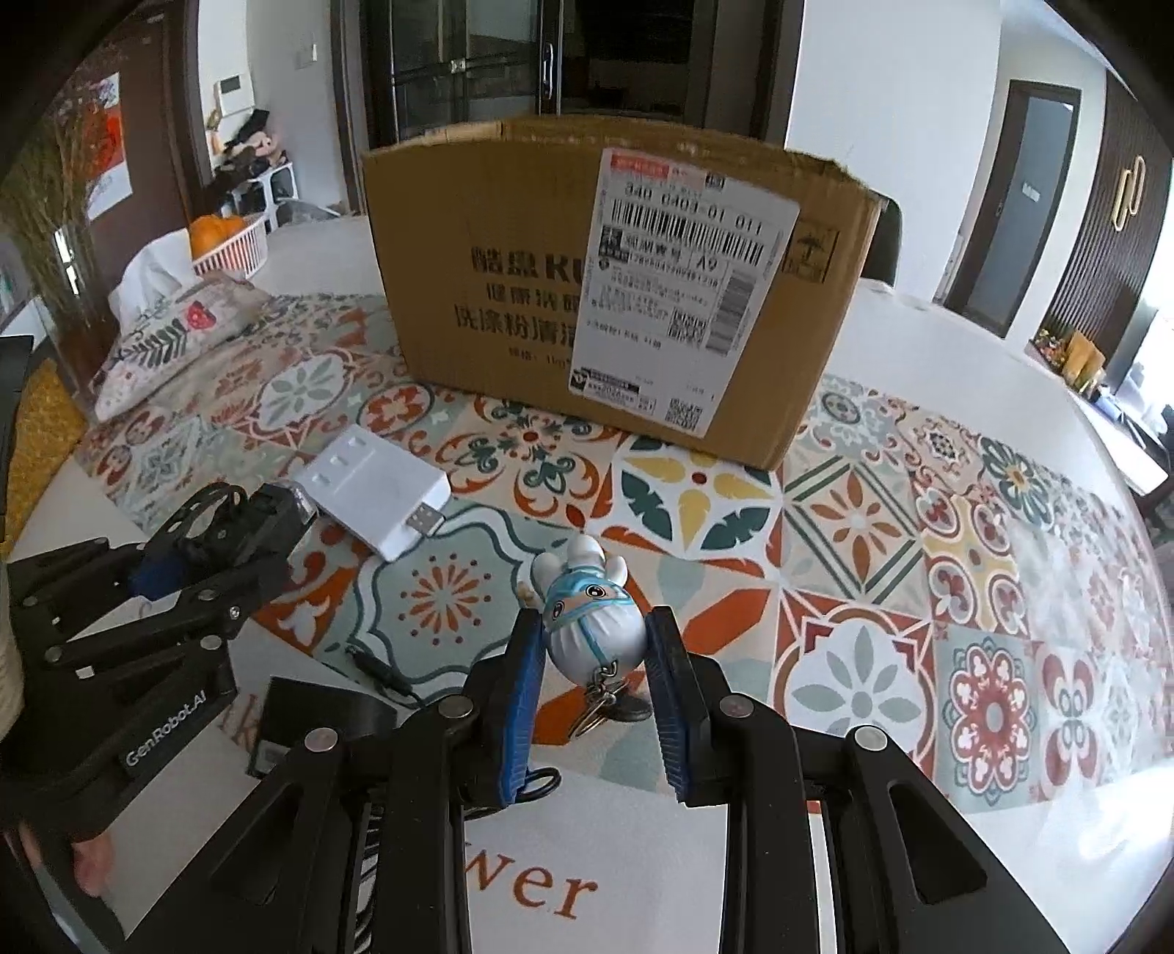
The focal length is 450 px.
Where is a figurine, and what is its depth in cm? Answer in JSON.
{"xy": [593, 624], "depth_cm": 10.2}
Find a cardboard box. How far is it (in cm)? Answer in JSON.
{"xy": [495, 223], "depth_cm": 16.8}
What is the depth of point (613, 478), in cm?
22.7
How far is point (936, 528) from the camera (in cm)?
21.4
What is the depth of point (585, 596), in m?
0.11
